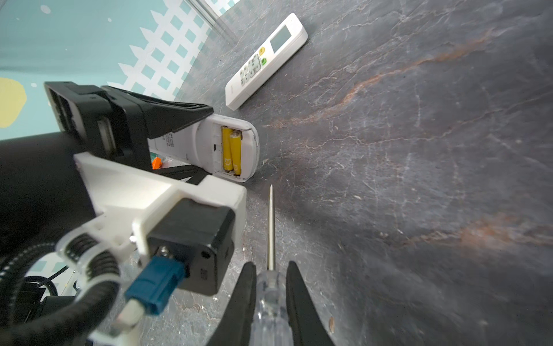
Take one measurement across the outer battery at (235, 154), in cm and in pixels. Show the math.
Actual size ≈ 4.2 cm
Edges: (235, 131), (235, 175)
Apparent size = 175 − 131 = 44 px
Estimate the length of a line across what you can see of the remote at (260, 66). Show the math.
Actual size ≈ 12.9 cm
Edges: (225, 102), (301, 24)
Apparent size = √((301 − 225)² + (102 − 24)²) = 109 px
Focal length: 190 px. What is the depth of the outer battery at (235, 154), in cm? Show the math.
Distance = focal length × actual size / apparent size = 190 × 4.2 / 44 = 18.1 cm
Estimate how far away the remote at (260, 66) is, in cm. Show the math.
Distance = focal length × actual size / apparent size = 190 × 12.9 / 109 = 22.5 cm
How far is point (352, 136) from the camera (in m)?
0.14
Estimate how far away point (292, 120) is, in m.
0.19
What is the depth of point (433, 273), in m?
0.09
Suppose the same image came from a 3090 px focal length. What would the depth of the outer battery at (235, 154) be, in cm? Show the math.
Distance = focal length × actual size / apparent size = 3090 × 4.2 / 44 = 295.0 cm
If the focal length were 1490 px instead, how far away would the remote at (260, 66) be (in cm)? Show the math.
Distance = focal length × actual size / apparent size = 1490 × 12.9 / 109 = 176.3 cm
